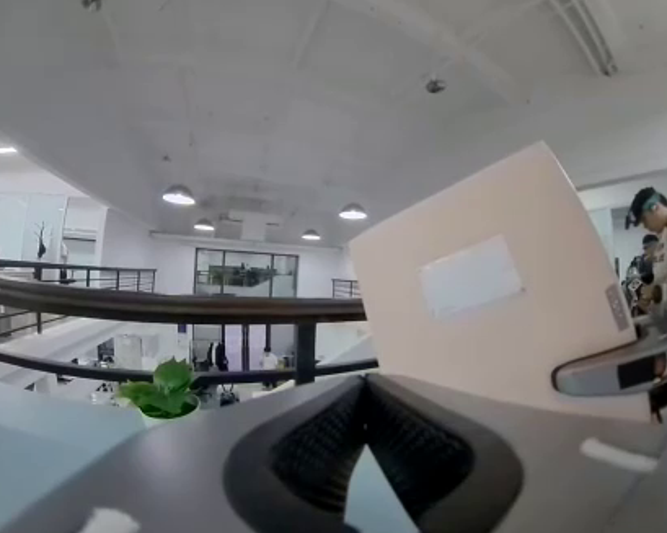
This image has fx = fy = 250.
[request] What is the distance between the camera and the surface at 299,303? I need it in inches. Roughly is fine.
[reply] I'd say 27 inches.
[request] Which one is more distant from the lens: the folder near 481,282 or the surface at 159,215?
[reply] The more distant is the surface at 159,215.
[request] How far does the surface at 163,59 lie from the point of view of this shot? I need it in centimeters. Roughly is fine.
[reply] 197 centimeters, roughly.
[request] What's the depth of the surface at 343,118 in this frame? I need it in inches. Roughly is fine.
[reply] Roughly 124 inches from the viewpoint.
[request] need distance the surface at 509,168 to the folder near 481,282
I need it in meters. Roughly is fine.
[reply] Close to 0.11 meters.
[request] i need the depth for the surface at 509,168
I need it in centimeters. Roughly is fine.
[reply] Its depth is about 19 centimeters.
